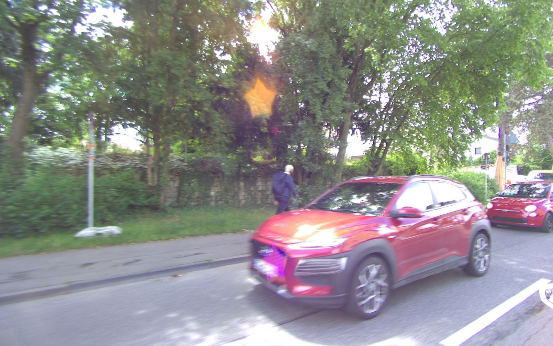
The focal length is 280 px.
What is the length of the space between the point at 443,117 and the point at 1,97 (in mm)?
18647

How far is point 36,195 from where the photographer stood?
19.9 ft

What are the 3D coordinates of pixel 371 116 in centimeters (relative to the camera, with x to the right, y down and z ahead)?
(534, -319, 1620)

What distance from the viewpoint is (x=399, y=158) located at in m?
18.0

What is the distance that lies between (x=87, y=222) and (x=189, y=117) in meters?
3.93

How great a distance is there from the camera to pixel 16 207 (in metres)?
5.92

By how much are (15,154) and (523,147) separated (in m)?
46.2

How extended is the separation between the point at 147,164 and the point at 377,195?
23.8 feet

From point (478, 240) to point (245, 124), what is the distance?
8296mm

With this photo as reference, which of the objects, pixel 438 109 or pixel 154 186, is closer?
pixel 154 186

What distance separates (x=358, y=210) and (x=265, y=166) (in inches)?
385

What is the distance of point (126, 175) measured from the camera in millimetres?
8890

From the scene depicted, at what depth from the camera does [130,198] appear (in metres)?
8.22

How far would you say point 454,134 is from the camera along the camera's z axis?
1757cm

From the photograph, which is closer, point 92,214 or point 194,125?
point 92,214

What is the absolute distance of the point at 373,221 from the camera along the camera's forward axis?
329 centimetres

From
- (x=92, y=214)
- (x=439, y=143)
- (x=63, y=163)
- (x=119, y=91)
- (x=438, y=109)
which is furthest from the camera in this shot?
(x=439, y=143)

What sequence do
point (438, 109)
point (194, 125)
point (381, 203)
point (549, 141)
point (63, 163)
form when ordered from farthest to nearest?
point (549, 141), point (438, 109), point (194, 125), point (63, 163), point (381, 203)

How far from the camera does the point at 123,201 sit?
8.22m

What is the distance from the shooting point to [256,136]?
38.4 ft

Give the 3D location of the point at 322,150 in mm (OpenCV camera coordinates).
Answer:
(1559, -841, 10051)

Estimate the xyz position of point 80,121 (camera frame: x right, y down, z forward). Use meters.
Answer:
(-5.23, -1.36, 7.48)

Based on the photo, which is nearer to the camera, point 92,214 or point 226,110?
point 92,214
